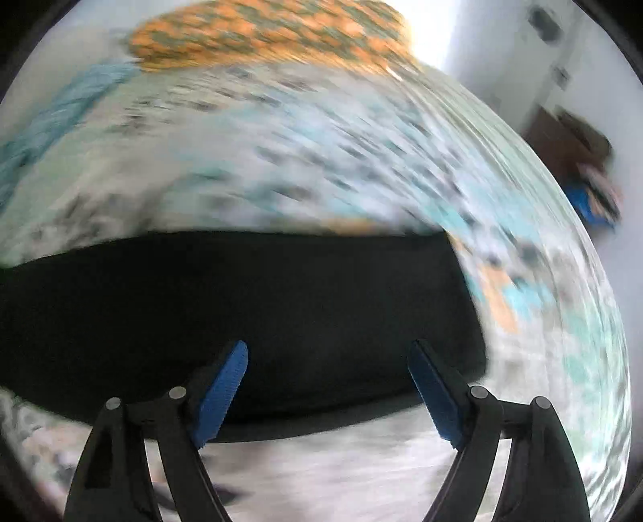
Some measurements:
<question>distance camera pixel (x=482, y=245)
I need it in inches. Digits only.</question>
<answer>8.2</answer>
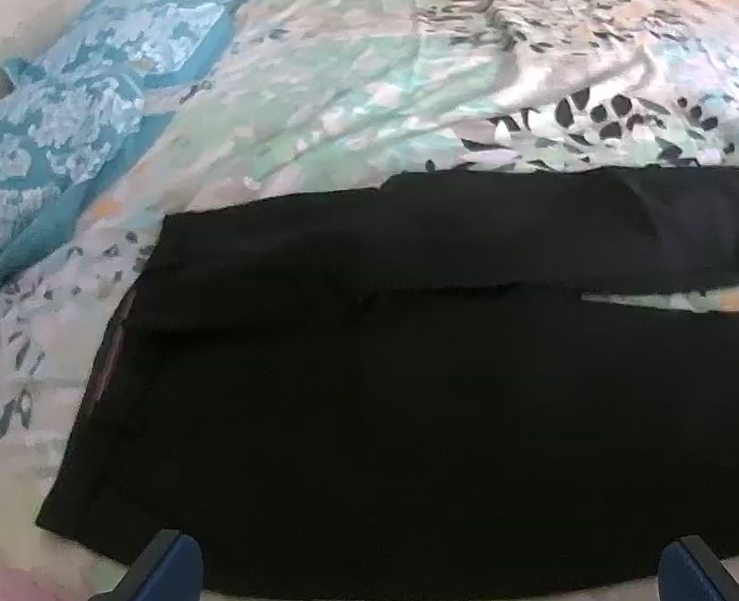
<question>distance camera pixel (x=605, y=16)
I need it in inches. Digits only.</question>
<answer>31.5</answer>
